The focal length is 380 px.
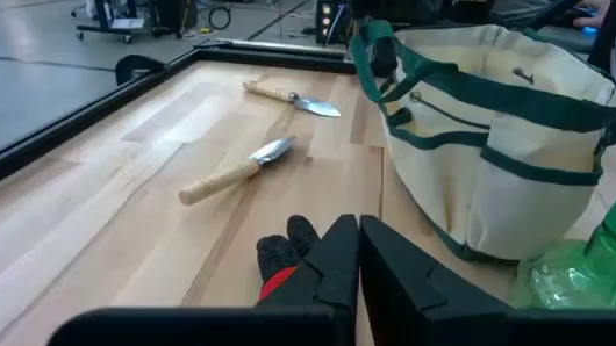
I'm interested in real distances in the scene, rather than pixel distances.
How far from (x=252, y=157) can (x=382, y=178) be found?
139 mm

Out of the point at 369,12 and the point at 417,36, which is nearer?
the point at 417,36

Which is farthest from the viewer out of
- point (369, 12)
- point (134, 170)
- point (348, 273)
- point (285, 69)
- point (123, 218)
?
point (285, 69)

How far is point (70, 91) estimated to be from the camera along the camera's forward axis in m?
3.00

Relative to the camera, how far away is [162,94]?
57.6 centimetres

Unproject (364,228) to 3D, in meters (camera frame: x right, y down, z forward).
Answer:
(0.014, 0.014, 0.095)

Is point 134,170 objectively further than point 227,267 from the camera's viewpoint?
Yes

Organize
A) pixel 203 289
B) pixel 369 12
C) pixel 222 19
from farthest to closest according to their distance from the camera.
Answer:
pixel 222 19 > pixel 369 12 > pixel 203 289

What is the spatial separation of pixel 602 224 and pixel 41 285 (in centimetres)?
35.5

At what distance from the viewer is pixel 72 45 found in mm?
4037

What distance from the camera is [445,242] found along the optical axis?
310 millimetres

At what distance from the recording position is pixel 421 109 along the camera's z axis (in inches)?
11.23

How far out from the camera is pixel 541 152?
0.728 ft

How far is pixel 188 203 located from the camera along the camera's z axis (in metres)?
0.33

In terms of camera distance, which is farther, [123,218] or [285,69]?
[285,69]

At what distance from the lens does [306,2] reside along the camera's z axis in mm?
5719

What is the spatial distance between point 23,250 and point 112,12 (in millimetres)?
4893

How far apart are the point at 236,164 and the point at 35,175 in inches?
7.63

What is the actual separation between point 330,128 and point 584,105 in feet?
1.04

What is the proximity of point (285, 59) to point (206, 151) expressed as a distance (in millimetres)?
349

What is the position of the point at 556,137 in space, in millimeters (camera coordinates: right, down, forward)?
(149, -21, 218)

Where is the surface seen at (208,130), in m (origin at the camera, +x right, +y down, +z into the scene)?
(-0.124, -0.054, 0.479)

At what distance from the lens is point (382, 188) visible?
1.251 ft
